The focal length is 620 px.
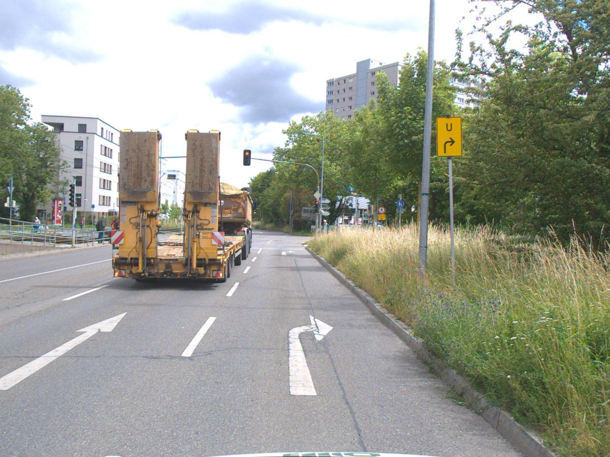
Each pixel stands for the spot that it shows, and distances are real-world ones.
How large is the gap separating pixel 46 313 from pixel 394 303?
18.8ft

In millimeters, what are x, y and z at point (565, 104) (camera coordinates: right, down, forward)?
(5005, -2270, 11860)

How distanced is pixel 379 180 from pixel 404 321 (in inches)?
839

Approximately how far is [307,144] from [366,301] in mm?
66019

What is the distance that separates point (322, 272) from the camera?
1933cm

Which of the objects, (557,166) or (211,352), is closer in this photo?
(211,352)

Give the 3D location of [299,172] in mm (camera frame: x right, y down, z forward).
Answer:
(-707, -6813, 78640)

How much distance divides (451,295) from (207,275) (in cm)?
756

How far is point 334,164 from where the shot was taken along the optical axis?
243ft

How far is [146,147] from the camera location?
45.1 ft

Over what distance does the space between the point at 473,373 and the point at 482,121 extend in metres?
7.88

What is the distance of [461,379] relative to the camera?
5896mm

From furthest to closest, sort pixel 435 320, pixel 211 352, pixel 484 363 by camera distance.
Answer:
pixel 211 352
pixel 435 320
pixel 484 363

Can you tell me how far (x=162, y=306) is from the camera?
11.2 metres

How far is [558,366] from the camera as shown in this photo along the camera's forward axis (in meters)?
4.42

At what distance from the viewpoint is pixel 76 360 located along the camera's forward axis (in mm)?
6820

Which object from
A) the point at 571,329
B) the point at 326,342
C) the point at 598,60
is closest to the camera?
the point at 571,329

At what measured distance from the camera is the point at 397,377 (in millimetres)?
6396

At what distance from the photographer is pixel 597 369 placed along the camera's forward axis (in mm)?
4055

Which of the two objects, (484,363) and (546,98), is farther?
(546,98)

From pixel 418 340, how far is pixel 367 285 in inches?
211

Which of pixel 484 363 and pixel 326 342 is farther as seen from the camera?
pixel 326 342

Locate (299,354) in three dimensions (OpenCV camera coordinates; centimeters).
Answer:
(-7, 145, 745)
